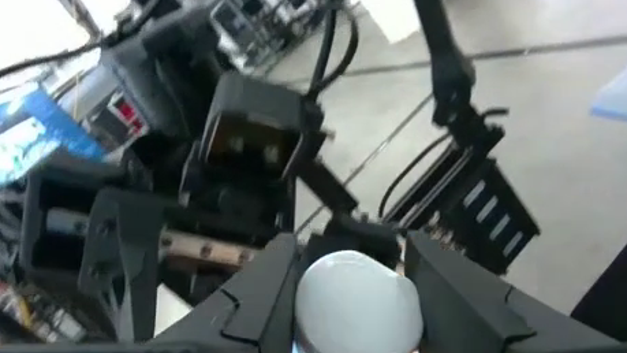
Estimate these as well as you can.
Work out how far the spot at (344, 241) is from the camera's viewpoint. Answer: Roughly 0.7 ft.
Give me the depth of the spot at (601, 123). Answer: It's 5.7 ft away.
Of the spot at (536, 82) and the spot at (295, 115), which is a longer way from the camera? Answer: I think the spot at (536, 82).
Please tell me the depth of the spot at (333, 103) as seen from the camera. Answer: That's 13.2 ft.
Report the point-to-point distance between the spot at (302, 335) and the spot at (410, 44). Answer: Estimated: 13.0 ft.
The spot at (302, 335) closer than 0.17 ft to the lens? (yes/no) Answer: no
